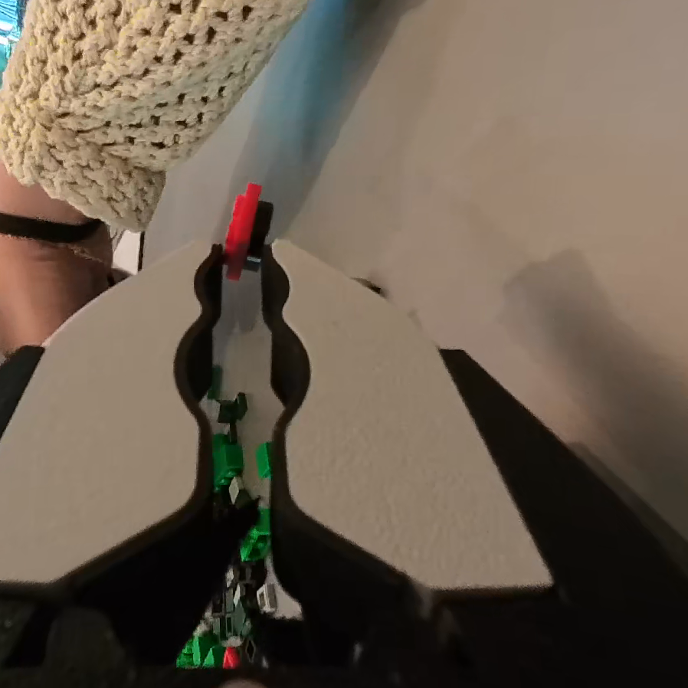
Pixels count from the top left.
Q1. How far off is the surface at <569, 194> from whoever took this picture?
A1. ~122 mm

Q2. Is it the surface at <578, 431> or the surface at <533, 437> that's closer to the camera?
A2. the surface at <533, 437>

Q3. Straight-line distance, the surface at <533, 437> to the surface at <99, 275>?
A3. ~227 mm

Q4. Is the surface at <252, 644> less than 400 mm from the camera?
A4. yes

Q5. Say whether the surface at <153, 57> is located less than 110 mm from the camera that shot this.
A5. no

Q6. Camera distance of the surface at <99, 275>?
A6. ~265 mm

